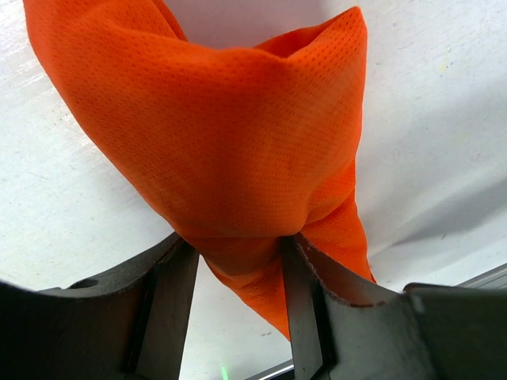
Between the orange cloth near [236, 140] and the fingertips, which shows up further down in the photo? the fingertips
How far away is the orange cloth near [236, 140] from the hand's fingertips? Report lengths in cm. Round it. roughly 7 centimetres
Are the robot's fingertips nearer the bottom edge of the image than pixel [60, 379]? no
